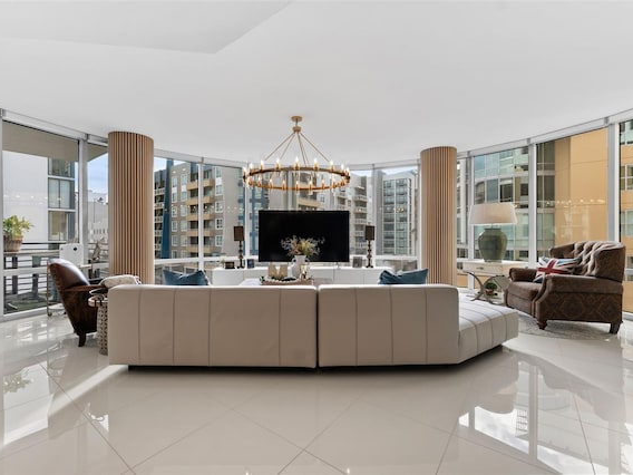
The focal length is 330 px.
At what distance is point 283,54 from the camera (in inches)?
110

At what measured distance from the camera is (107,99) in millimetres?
3691

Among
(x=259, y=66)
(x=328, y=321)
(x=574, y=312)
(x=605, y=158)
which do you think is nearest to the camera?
(x=328, y=321)

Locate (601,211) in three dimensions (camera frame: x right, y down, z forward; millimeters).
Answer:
(4007, -368, 4708)

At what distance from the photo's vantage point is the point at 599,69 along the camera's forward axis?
3087 millimetres

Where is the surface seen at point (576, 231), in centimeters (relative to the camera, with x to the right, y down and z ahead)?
(389, -9, 500)

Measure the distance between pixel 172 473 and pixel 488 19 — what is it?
3303 millimetres

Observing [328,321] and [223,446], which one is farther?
[328,321]

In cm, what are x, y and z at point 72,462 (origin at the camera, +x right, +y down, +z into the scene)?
(-113, 104, 154)

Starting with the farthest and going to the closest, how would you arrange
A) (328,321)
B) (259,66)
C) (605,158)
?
(605,158)
(259,66)
(328,321)

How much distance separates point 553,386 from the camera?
234cm

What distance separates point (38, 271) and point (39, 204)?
0.94 metres

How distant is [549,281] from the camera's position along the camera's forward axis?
368cm

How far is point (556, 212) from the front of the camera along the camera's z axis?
526 cm

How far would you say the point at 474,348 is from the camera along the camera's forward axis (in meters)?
2.70

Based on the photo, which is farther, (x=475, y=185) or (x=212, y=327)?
(x=475, y=185)

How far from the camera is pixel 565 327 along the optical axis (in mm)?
3858

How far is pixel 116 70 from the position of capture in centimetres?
304

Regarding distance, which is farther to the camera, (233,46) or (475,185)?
(475,185)

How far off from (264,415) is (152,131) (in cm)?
434

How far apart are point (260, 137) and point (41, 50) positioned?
107 inches

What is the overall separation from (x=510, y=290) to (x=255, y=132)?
4.06 metres

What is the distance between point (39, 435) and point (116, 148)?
4.14 m
